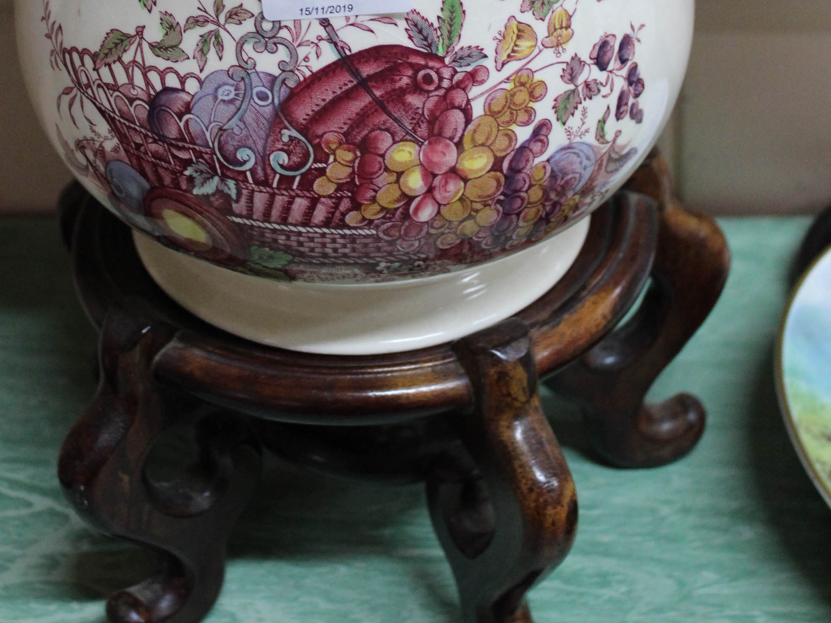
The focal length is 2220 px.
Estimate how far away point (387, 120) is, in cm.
61.5
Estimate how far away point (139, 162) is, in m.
0.648
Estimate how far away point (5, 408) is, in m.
0.861
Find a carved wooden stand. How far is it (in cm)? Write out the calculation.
Location: (391, 421)
Opposite edges: (60, 469), (692, 398)
Apparent span = sqrt((692 - 60)^2 + (469 - 398)^2) = 636 px
Physical span: about 20.7 cm
Depth = focal length * physical span / apparent span = 2220 * 20.7 / 636 = 72.3 cm
